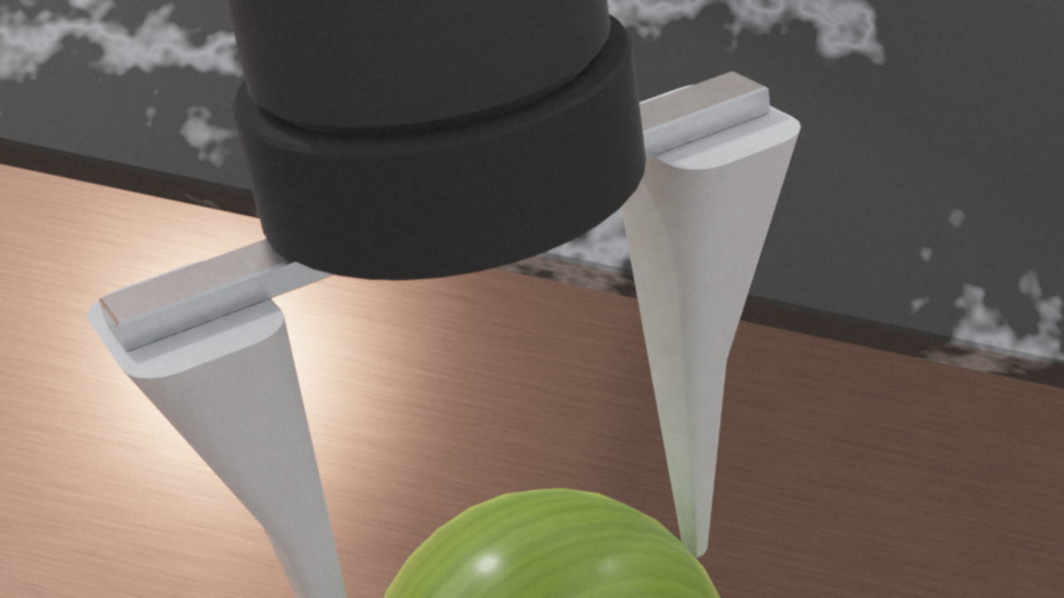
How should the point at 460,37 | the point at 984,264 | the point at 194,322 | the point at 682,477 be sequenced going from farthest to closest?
the point at 984,264, the point at 682,477, the point at 194,322, the point at 460,37

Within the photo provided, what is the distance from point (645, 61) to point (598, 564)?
0.452 metres

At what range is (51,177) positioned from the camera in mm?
1415

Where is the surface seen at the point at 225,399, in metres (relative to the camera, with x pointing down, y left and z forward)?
(0.017, 0.053, 0.293)

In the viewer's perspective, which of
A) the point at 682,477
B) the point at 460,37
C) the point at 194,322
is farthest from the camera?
the point at 682,477

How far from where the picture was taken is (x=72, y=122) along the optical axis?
2.486ft

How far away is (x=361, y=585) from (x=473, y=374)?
18.7 cm

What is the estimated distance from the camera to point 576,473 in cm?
131.9

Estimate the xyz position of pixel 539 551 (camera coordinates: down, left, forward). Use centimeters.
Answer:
(5.1, -0.2, 34.6)

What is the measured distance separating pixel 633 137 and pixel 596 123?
0.051 feet

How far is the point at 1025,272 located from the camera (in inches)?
28.65

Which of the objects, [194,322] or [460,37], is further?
[194,322]

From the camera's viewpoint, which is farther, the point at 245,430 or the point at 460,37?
the point at 245,430

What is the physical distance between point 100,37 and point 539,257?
226 mm

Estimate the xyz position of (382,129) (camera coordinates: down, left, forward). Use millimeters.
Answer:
(-28, 24, 279)

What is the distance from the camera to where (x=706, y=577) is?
1.206 feet

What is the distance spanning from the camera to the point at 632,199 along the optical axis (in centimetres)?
34.7

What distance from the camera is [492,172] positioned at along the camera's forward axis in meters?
0.279

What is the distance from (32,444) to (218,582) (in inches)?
7.39

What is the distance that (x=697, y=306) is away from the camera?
34.3 cm

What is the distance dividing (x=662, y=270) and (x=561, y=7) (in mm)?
82

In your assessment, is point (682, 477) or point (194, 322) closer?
point (194, 322)

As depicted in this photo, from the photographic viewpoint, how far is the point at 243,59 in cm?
29.2
